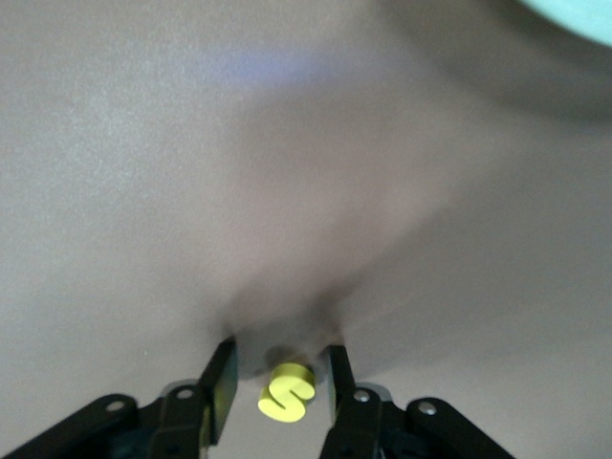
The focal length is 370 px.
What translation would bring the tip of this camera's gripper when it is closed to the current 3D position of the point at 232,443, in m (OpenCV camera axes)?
(-0.025, 0.041, 0.011)

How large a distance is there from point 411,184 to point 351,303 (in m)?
0.05

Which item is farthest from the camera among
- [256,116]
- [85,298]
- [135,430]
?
[85,298]

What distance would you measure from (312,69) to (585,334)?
0.15 m

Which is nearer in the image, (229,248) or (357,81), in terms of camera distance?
(357,81)

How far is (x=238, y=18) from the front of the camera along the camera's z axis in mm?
118

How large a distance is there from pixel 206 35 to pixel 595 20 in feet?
0.36

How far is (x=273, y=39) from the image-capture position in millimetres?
119

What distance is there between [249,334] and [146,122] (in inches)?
3.58

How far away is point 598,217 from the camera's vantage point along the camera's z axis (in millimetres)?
134

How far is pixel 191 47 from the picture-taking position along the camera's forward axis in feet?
0.40

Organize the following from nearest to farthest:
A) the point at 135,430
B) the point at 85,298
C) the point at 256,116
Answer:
the point at 135,430 → the point at 256,116 → the point at 85,298

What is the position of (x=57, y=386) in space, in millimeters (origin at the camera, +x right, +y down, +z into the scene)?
(-114, 71, 166)

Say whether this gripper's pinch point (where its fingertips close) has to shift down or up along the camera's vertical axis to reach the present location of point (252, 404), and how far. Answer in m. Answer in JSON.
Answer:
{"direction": "down", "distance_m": 0.019}

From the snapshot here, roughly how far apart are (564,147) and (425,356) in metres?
0.10

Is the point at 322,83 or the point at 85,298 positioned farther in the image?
the point at 85,298

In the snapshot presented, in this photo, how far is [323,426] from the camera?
0.557 ft

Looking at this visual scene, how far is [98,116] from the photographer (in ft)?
0.42

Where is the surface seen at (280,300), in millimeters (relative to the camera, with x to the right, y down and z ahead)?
(-11, 28, 149)

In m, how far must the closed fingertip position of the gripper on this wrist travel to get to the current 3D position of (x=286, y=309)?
0.03

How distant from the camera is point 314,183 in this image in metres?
0.13

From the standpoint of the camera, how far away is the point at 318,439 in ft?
0.57

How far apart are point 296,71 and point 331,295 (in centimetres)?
8.4

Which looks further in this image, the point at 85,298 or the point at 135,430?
the point at 85,298

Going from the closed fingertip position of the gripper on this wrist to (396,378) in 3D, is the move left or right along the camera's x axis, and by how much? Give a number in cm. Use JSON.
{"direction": "right", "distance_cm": 4.9}

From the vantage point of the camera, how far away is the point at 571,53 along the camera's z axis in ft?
0.38

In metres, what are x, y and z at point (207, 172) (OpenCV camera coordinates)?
(-0.036, -0.021, 0.134)
